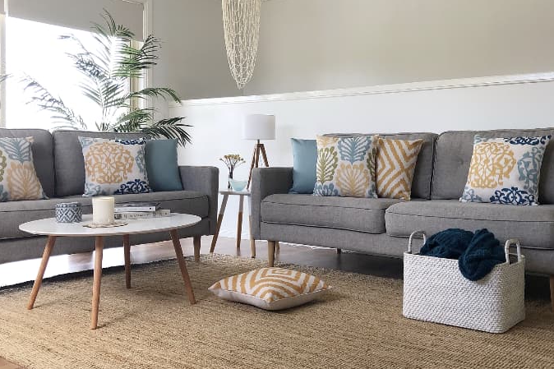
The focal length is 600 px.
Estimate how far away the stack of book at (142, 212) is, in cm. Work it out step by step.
Opposite edges: (114, 215), (170, 209)
Real size ≈ 29.6 cm
Apparent size = √((170 - 114)² + (215 - 209)²) = 56 px
Distance from the camera = focal length × real size / apparent size = 600 × 29.6 / 56 = 317.1 cm
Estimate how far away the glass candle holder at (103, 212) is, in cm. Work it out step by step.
Opposite edges: (103, 196), (103, 225)
Real size ≈ 13.6 cm
Apparent size = 225 - 196 = 29 px
Distance from the camera = focal length × real size / apparent size = 600 × 13.6 / 29 = 281.4 cm
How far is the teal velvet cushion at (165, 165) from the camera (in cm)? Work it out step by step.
Opposite edges: (159, 139), (165, 191)
Real size ≈ 37.7 cm
Apparent size = √((165 - 159)² + (191 - 139)²) = 52 px
Distance from the camera = focal length × real size / apparent size = 600 × 37.7 / 52 = 435.0 cm
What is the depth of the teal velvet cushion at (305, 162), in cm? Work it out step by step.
Opposite edges: (304, 139), (303, 193)
Real size ≈ 38.5 cm
Apparent size = √((304 - 303)² + (193 - 139)²) = 54 px
Distance from the camera = focal length × real size / apparent size = 600 × 38.5 / 54 = 427.8 cm
